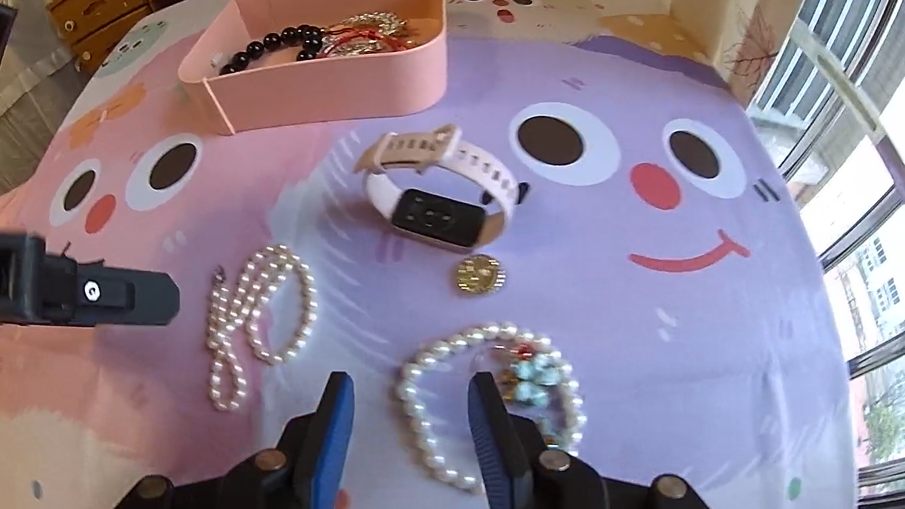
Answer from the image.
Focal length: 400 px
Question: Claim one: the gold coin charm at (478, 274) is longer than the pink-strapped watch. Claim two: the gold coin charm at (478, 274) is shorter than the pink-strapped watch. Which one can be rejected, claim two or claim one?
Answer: Claim one.

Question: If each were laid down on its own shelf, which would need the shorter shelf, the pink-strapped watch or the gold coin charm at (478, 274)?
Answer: The gold coin charm.

